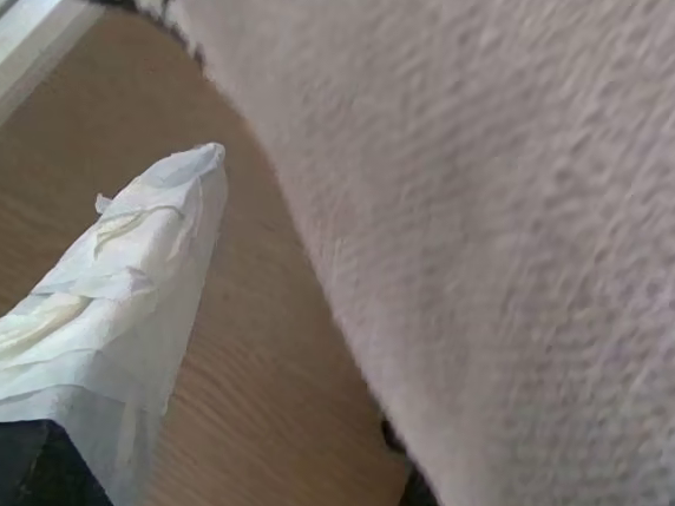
Q1. If I'm looking through this camera, how far away is the point at (299, 270)?
[A] 40.3 centimetres [B] 63.3 centimetres [C] 16.3 centimetres [D] 25.7 centimetres
A1. [B] 63.3 centimetres

Q2. Which lies at a shorter distance from the camera: the point at (12, 387) or the point at (238, 348)?
[A] the point at (12, 387) [B] the point at (238, 348)
A2. [A] the point at (12, 387)

Q3. depth of the point at (316, 383)
[A] 62.3 centimetres [B] 35.2 centimetres
A3. [A] 62.3 centimetres

Q4. what depth is the point at (110, 179) at
[A] 59.7 centimetres [B] 27.1 centimetres [C] 12.3 centimetres
A4. [A] 59.7 centimetres

Q5. What depth does the camera see the point at (268, 362) at?
[A] 95.3 centimetres [B] 148.1 centimetres [C] 39.5 centimetres [D] 61.3 centimetres
A5. [D] 61.3 centimetres

Q6. What's the length of the vector from the point at (110, 179) to the point at (299, 270)?
[A] 9.8 centimetres [B] 15.8 centimetres [C] 6.1 centimetres
A6. [B] 15.8 centimetres

